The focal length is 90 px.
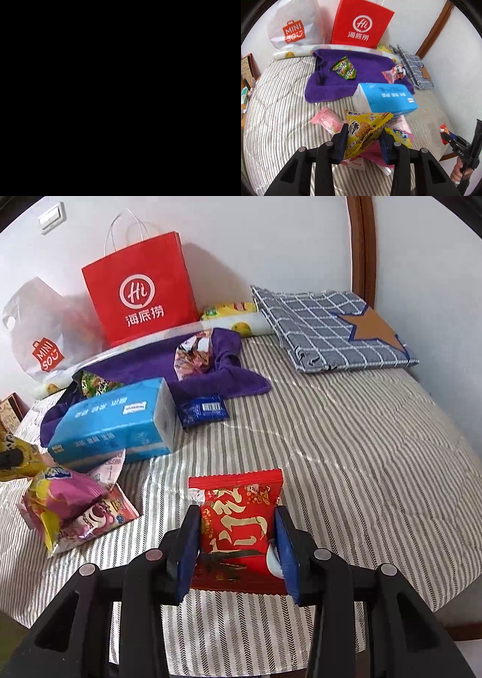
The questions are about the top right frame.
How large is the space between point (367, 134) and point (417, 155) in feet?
0.169

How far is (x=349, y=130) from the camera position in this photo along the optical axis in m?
0.098

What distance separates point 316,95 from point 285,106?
87 mm

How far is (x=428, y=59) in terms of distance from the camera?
570mm

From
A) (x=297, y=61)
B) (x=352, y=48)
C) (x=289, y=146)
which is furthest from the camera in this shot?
(x=352, y=48)

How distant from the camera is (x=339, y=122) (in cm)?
17.0

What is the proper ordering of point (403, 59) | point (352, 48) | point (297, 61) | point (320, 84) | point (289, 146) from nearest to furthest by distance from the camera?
point (289, 146) → point (320, 84) → point (297, 61) → point (352, 48) → point (403, 59)

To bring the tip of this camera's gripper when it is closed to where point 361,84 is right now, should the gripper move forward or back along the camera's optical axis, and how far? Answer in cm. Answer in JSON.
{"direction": "forward", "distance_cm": 6.6}

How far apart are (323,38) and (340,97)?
1.002 feet

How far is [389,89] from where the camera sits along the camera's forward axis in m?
0.214

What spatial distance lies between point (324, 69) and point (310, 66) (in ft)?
0.190

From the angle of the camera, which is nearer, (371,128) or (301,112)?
(371,128)

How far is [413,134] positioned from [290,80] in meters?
0.400

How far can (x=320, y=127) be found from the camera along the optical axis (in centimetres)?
17.1

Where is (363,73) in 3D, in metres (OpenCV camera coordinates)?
(0.002, -0.102, 0.315)

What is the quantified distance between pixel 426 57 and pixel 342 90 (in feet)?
2.533

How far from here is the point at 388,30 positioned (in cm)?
42.8

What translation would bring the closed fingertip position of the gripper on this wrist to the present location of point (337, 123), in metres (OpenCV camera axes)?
(-0.048, 0.003, 0.033)

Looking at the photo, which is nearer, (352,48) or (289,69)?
(289,69)

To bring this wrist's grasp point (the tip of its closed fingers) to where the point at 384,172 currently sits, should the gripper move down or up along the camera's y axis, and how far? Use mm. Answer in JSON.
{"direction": "down", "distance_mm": 112}

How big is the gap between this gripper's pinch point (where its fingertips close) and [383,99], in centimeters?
8.1

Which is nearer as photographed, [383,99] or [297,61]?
[383,99]

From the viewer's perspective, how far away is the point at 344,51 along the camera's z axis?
32.2 cm

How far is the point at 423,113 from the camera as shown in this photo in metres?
0.308

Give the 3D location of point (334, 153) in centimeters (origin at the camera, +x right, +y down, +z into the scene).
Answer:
(-2.4, 4.2, 6.6)

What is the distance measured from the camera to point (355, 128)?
92mm

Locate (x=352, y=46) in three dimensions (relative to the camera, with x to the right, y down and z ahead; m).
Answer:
(-0.044, -0.241, 0.343)
